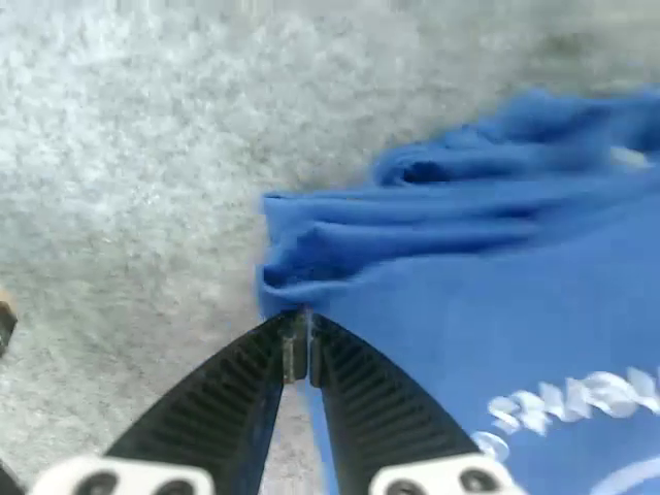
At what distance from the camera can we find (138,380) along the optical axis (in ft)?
0.606

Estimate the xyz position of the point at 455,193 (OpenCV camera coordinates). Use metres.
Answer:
(0.031, -0.015, 0.126)

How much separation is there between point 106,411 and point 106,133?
0.120 metres

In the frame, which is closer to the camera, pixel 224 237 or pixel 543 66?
pixel 543 66

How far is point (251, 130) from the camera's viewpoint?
134 millimetres

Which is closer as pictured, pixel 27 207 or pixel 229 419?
pixel 229 419

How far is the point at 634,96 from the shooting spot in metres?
0.123

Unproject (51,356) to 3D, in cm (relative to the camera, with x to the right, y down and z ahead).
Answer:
(-11.1, 4.2, 17.9)

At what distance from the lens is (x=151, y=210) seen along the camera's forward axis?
14.8cm

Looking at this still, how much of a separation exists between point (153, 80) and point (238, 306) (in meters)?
0.078

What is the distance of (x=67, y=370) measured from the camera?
0.599 feet

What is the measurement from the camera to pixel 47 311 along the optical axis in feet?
0.553

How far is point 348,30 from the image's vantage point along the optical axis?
12.0 cm

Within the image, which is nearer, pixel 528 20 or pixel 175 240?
pixel 528 20

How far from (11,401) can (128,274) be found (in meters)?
0.088

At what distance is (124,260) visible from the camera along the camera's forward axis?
0.157 meters
